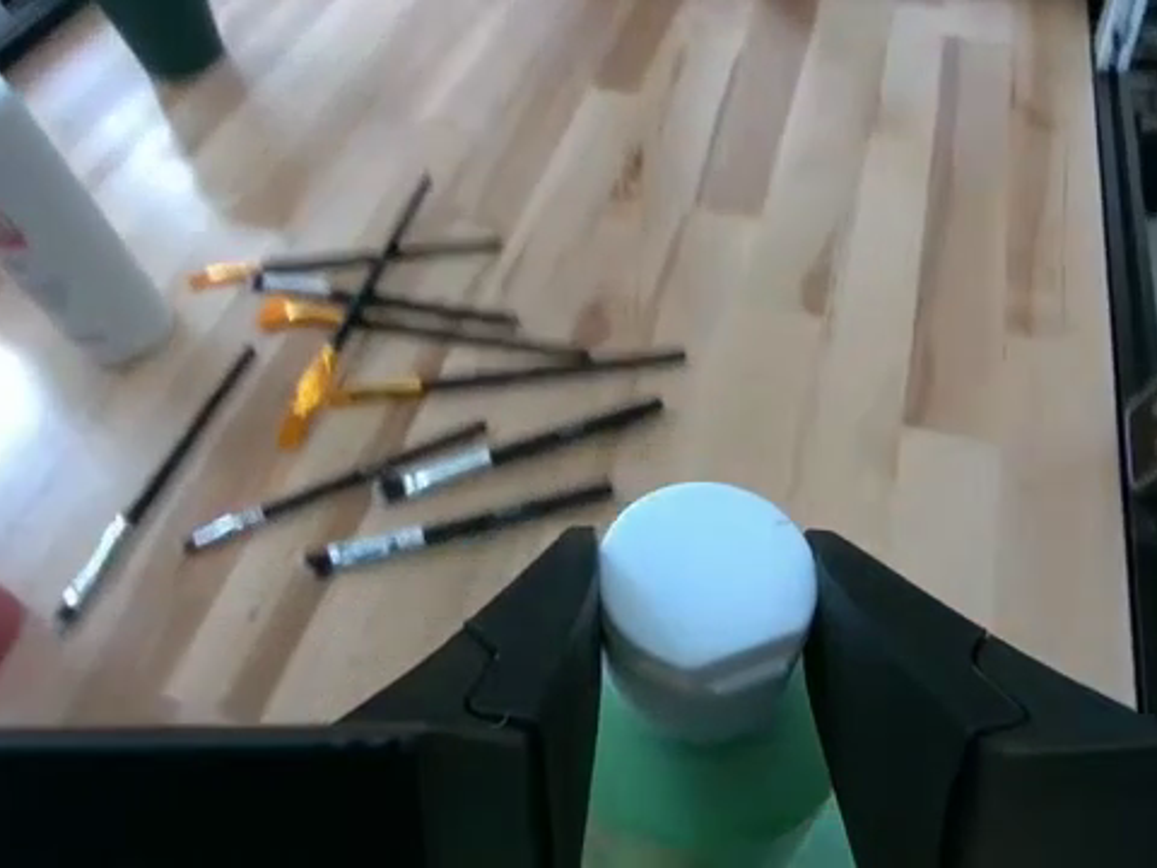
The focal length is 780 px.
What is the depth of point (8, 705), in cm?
30.2
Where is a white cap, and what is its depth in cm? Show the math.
Location: (705, 550)
Edge pixels: (707, 483), (707, 741)
Size in the image = 741 − 483 = 258 px
True size ≈ 3.2 cm
Distance from the camera = focal length × true size ÷ size in the image = 780 × 3.2 ÷ 258 = 9.7 cm
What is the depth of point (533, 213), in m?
0.449
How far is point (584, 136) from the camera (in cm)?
48.6
